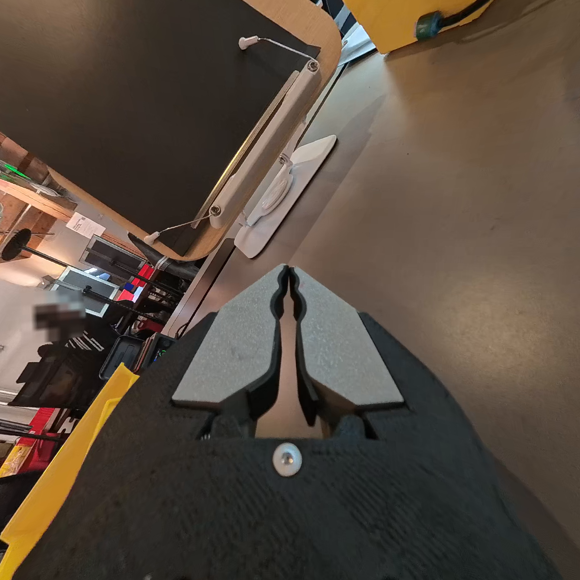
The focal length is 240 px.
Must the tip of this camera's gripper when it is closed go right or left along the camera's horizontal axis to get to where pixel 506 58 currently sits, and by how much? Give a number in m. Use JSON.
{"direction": "right", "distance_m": 0.166}

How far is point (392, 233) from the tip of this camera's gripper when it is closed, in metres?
0.09

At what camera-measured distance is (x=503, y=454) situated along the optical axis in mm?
90

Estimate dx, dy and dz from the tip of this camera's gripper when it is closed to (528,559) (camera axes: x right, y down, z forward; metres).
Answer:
(0.041, 0.060, -0.112)

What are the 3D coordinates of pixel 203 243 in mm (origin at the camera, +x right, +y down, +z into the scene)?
(-102, -55, 288)

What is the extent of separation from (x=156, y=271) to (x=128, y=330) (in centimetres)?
49.9

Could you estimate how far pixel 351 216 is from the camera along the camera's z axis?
23.8 cm

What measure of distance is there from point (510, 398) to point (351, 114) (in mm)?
407

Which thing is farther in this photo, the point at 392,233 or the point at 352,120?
the point at 352,120

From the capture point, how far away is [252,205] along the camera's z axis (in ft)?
1.78

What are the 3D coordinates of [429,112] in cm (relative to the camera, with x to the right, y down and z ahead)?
(12.9, -16.4, 22.5)

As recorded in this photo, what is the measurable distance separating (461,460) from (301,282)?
3.19 inches

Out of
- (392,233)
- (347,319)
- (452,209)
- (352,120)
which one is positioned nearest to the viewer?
(347,319)

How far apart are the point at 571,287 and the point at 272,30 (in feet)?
1.24

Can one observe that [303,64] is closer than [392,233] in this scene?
No

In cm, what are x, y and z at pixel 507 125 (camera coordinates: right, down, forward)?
(14.0, -10.6, 15.7)

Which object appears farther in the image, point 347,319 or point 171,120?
point 171,120

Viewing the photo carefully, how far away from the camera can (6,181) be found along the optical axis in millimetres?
3323

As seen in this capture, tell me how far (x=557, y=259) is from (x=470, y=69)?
212 millimetres

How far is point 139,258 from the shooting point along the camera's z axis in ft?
5.21

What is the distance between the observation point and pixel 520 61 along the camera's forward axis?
174 millimetres

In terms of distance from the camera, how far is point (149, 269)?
6.855 feet

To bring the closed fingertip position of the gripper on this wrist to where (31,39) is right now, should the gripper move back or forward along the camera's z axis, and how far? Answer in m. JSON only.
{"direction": "forward", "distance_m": 0.146}

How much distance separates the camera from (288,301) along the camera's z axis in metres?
0.25

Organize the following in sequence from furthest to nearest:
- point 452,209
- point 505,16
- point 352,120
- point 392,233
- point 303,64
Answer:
point 352,120 → point 303,64 → point 505,16 → point 392,233 → point 452,209

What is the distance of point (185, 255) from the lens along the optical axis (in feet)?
0.95

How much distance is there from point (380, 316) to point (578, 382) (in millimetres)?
86
